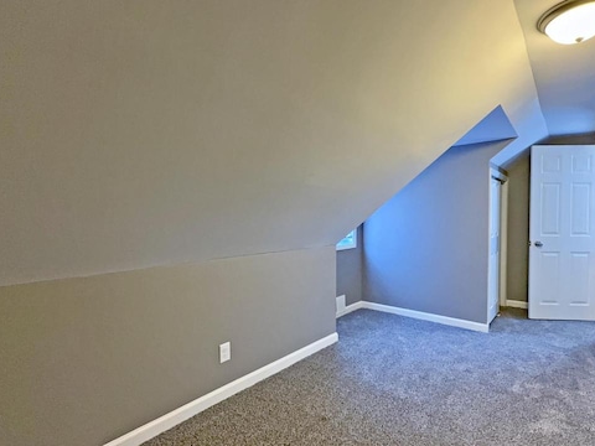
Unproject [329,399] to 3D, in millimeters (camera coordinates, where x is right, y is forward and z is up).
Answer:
(213, 2503, -1152)

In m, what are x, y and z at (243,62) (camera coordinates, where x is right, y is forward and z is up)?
(-0.18, 1.32, 0.54)

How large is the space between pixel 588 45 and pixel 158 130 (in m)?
2.23

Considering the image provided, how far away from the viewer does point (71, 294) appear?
190 cm

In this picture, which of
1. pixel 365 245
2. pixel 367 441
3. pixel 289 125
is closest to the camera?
pixel 289 125

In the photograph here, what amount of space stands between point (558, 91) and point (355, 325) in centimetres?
281

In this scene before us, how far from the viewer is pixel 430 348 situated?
10.9 ft

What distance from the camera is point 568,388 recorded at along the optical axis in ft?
8.19

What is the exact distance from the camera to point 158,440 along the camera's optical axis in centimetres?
216

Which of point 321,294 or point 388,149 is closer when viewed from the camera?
point 388,149

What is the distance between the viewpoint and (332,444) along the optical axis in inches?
79.8

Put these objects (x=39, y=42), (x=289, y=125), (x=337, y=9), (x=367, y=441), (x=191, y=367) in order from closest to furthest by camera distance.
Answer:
(x=39, y=42) < (x=337, y=9) < (x=289, y=125) < (x=367, y=441) < (x=191, y=367)

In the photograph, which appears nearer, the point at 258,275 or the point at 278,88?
the point at 278,88

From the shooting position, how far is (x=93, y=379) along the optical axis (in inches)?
77.9

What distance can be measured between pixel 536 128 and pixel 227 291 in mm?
3280

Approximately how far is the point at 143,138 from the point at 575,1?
183 cm

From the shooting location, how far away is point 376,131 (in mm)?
2105

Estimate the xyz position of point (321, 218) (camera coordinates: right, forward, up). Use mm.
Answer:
(189, 2870, 32)

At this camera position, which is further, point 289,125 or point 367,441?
point 367,441

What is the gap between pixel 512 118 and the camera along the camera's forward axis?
292 cm

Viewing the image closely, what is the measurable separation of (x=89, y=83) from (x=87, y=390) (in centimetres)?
151

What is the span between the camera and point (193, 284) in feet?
7.98

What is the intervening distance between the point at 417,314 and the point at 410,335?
587mm
